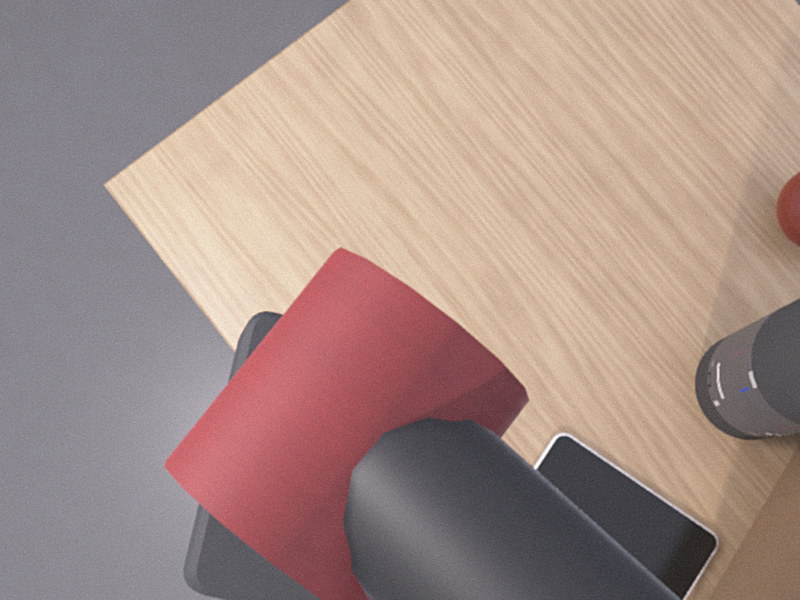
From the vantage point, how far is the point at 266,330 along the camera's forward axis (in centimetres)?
46.0

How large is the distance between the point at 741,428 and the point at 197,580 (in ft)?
1.823

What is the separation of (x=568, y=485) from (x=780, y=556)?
0.572 ft

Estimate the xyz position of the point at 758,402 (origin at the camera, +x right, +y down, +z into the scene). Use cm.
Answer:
(24.9, 7.1, 78.8)

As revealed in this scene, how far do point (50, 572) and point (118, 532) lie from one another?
0.340 ft

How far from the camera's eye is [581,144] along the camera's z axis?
3.172 feet

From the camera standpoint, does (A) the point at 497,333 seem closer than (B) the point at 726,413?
No

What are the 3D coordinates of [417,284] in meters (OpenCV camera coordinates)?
(0.015, -0.013, 0.946)

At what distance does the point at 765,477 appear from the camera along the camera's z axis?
91.6 cm

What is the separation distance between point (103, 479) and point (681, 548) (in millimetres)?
903

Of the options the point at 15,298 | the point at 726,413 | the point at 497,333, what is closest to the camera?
the point at 726,413

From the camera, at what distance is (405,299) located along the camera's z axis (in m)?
0.312

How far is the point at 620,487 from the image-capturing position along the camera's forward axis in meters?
0.907

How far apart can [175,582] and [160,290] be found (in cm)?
40.0

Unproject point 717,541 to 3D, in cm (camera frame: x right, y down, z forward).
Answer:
(25.2, 19.2, 90.0)

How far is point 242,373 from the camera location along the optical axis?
1.074 feet

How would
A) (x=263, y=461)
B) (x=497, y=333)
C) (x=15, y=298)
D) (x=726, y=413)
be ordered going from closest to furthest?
(x=263, y=461) < (x=726, y=413) < (x=497, y=333) < (x=15, y=298)

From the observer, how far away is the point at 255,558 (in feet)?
1.443

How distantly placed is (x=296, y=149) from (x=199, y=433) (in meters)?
0.667

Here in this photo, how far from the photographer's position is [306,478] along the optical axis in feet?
0.995

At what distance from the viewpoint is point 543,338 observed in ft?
3.075

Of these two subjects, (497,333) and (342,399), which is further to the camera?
(497,333)

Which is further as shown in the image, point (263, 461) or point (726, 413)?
point (726, 413)
